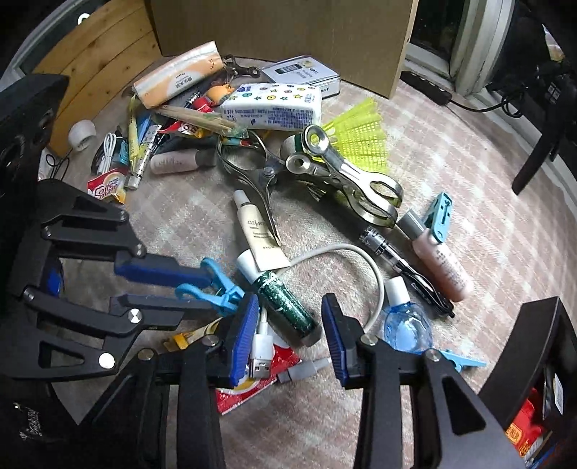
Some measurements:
Please identify which of the surface at (233, 367) and the surface at (314, 423) is nearest the camera.
(A) the surface at (314, 423) (B) the surface at (233, 367)
Answer: (B) the surface at (233, 367)
Please identify which of the surface at (119, 167) and the surface at (287, 400) is nearest the camera.
(A) the surface at (119, 167) (B) the surface at (287, 400)
Answer: (B) the surface at (287, 400)
Please identify which of the surface at (270, 429) and the surface at (203, 204) is nearest the camera.
(A) the surface at (270, 429) (B) the surface at (203, 204)
Answer: (A) the surface at (270, 429)
What's the distance between the surface at (233, 367) and the surface at (270, 429)?
(A) 0.010 meters (B) 0.099 meters (C) 0.022 meters (D) 0.047 meters
Answer: (B) 0.099 meters
i need the depth for the surface at (452, 324)
(A) 0.061 meters (B) 0.118 meters (C) 0.017 meters (D) 0.032 meters
Answer: (B) 0.118 meters
I'd like to know the distance between the surface at (203, 204) and the surface at (119, 167).
(A) 0.150 meters (B) 0.318 meters
Answer: (A) 0.150 meters
